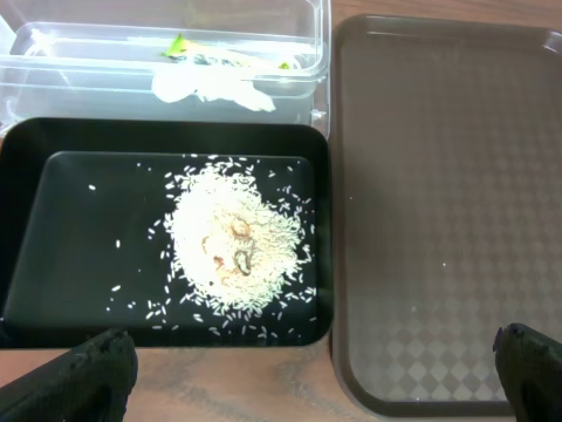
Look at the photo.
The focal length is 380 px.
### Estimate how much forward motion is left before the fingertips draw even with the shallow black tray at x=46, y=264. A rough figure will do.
19 centimeters

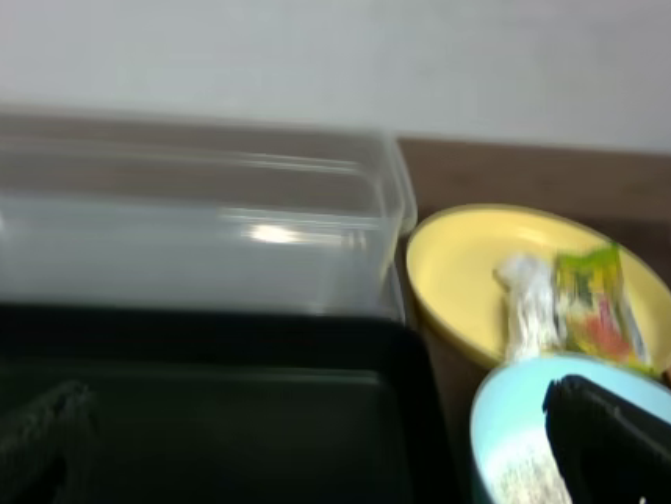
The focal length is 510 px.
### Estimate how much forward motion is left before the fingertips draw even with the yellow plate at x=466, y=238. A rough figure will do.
30 centimeters

